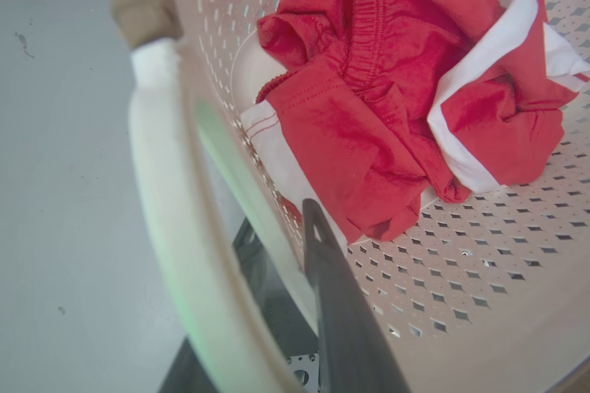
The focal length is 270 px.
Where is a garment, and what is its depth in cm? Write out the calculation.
Pixel: (414, 101)
Endpoints: (242, 121), (561, 121)
Apparent size = 561 - 242 = 319 px
Real size ≈ 25.1 cm
Depth = focal length * real size / apparent size = 270 * 25.1 / 319 = 21.2 cm
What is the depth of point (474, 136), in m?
0.197
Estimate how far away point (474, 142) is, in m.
0.199
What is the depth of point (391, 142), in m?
0.203
